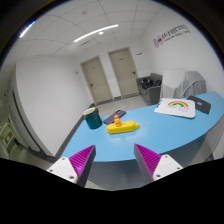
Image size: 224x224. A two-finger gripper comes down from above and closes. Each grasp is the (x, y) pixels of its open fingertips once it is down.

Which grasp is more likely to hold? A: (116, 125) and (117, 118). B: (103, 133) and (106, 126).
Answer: A

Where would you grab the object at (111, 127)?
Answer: [[112, 122], [122, 120]]

